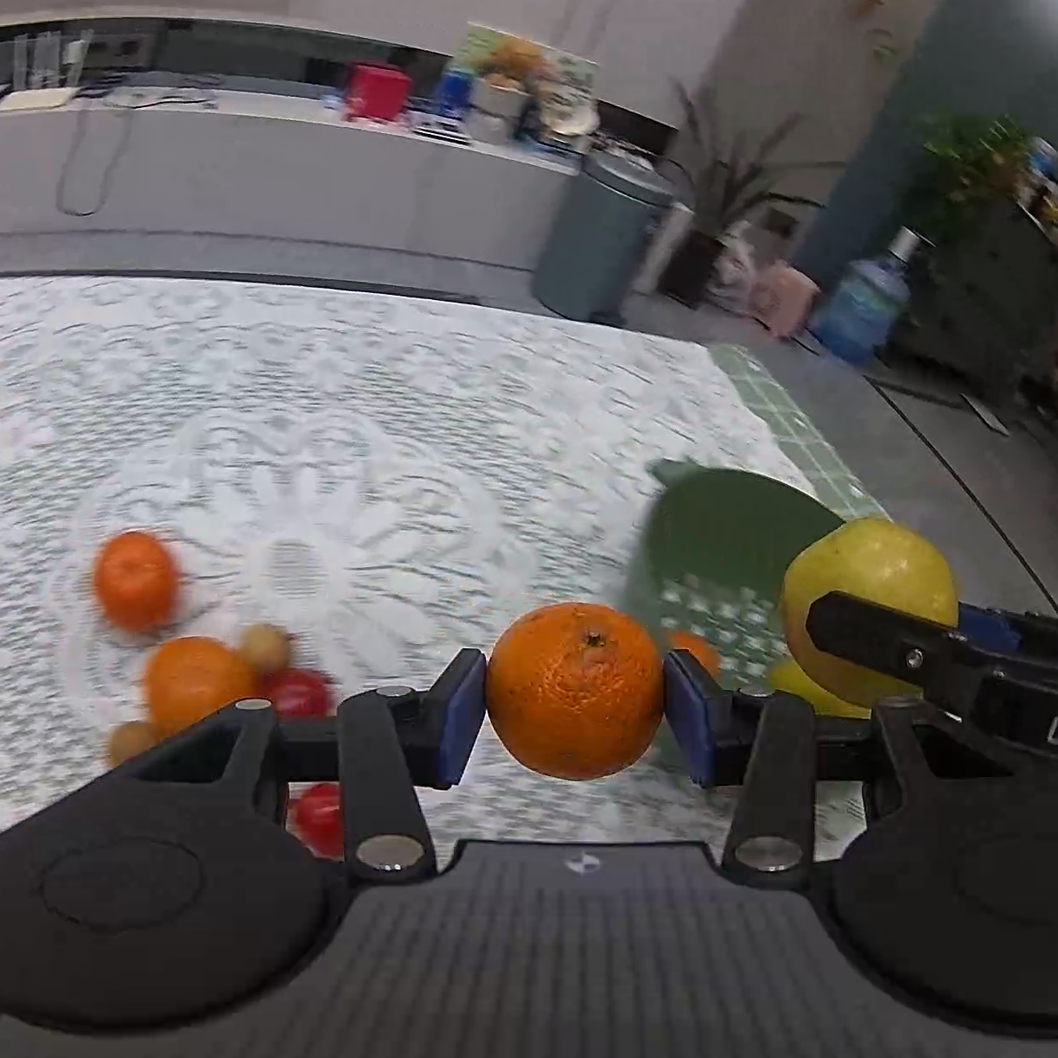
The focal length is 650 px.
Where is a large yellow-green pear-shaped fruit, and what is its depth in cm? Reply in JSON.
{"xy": [878, 560], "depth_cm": 19.1}
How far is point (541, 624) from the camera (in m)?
0.14
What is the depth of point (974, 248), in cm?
221.3
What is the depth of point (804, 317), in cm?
213.2
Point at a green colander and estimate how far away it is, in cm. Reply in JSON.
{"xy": [719, 540], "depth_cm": 38.4}
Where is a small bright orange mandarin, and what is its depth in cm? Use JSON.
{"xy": [576, 689], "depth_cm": 13.3}
